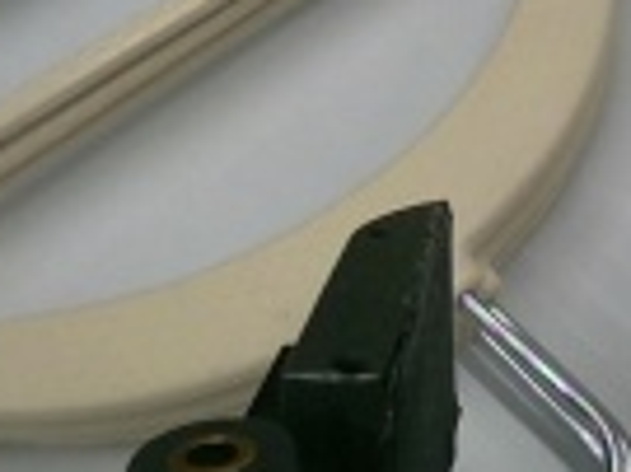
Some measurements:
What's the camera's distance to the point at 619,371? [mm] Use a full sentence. From the viewpoint of this photo, the point at 619,371 is 135 millimetres away.
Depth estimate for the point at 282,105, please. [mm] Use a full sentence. The photo places the point at 282,105 at a depth of 175 millimetres.
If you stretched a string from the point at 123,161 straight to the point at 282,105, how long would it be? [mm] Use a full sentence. Going straight from the point at 123,161 to the point at 282,105 covers 27 millimetres.
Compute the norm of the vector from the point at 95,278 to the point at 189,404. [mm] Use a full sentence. The straight-line distance between the point at 95,278 and the point at 189,404 is 32 millimetres.
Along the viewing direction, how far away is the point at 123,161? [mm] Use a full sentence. The point at 123,161 appears at a camera distance of 176 millimetres.
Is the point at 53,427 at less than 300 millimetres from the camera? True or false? true
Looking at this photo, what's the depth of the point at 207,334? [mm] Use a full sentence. The distance from the camera to the point at 207,334 is 142 millimetres.
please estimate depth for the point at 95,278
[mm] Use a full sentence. The distance from the camera to the point at 95,278 comes out to 165 millimetres.
